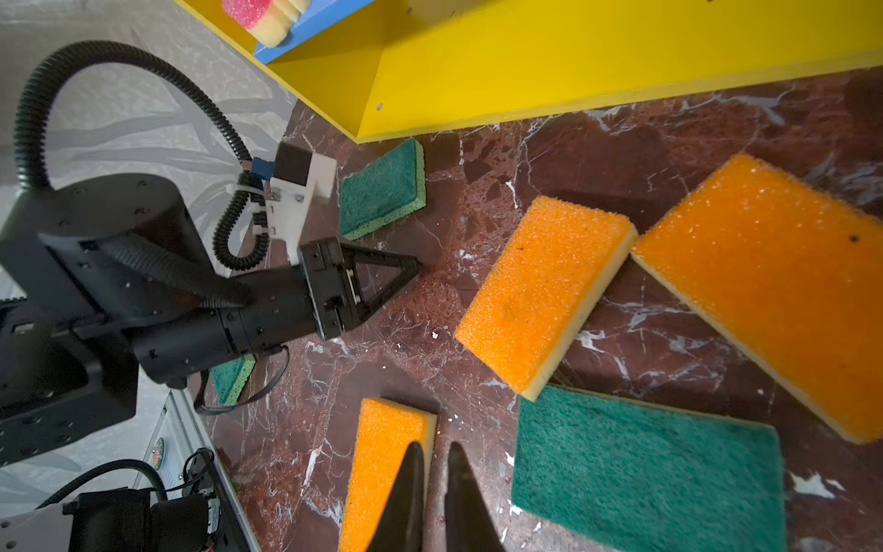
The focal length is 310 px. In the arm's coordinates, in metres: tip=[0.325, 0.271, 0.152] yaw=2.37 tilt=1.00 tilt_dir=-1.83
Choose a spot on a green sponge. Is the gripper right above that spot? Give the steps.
Green sponge: pixel (654, 478)
Going straight down, the gripper lands at: (551, 427)
Gap right in the picture ≈ 0.048 m
Gap up in the picture ≈ -0.020 m
Picture right, in the arm's axes = (cos(yaw), sin(yaw)) = (cos(2.37), sin(2.37)) = (-0.717, 0.697)
Picture up, in the arm's axes = (-sin(yaw), cos(yaw)) = (-0.697, -0.717)
Move = gap right × picture right + gap up × picture up = 0.048 × (-0.717, 0.697) + (-0.020) × (-0.697, -0.717) = (-0.020, 0.048) m
New position = tip + move = (0.325, 0.271) + (-0.020, 0.048) = (0.305, 0.319) m
Distance to move = √((-0.020)² + 0.048²) = 0.052 m
Lined up (within 0.02 m)? 0.052 ≥ 0.02, so no
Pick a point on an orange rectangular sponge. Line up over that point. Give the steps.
Orange rectangular sponge: pixel (565, 254)
Going straight down, the gripper lands at: (551, 427)
Gap right in the picture ≈ 0.025 m
Gap up in the picture ≈ 0.097 m
Picture right, in the arm's axes = (cos(yaw), sin(yaw)) = (cos(2.37), sin(2.37)) = (-0.717, 0.697)
Picture up, in the arm's axes = (-sin(yaw), cos(yaw)) = (-0.697, -0.717)
Move = gap right × picture right + gap up × picture up = 0.025 × (-0.717, 0.697) + 0.097 × (-0.697, -0.717) = (-0.086, -0.052) m
New position = tip + move = (0.325, 0.271) + (-0.086, -0.052) = (0.239, 0.219) m
Distance to move = √((-0.086)² + (-0.052)²) = 0.100 m
Lined up before the move (within 0.02 m)? 0.100 ≥ 0.02, so no
